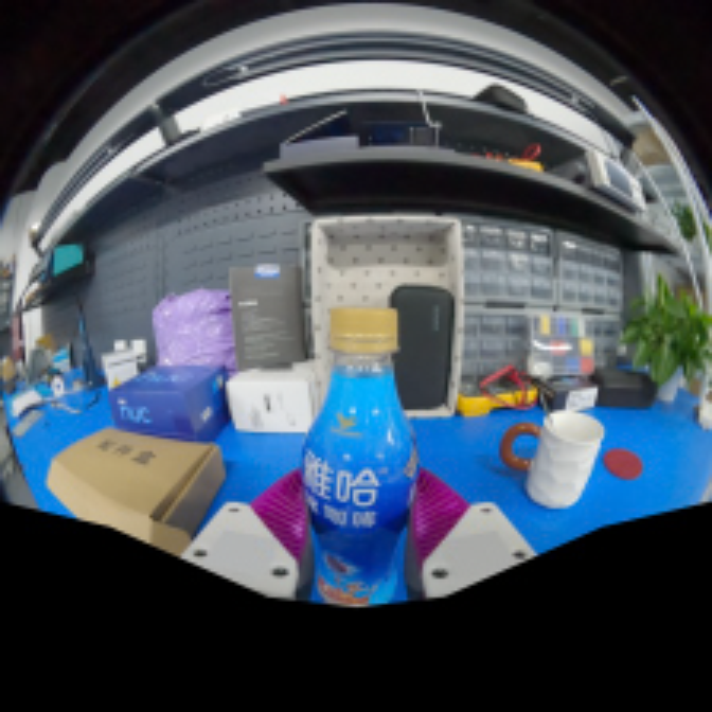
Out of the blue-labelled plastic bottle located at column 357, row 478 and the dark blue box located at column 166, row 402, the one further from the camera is the dark blue box.
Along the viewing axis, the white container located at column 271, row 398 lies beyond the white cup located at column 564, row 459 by 23.1 cm.
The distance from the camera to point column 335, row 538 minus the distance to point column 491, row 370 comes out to -45.3 cm.
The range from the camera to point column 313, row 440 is 10.6 cm.
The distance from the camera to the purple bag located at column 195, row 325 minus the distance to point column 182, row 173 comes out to -10.5 cm.
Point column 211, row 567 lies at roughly 5.3 cm from the camera.
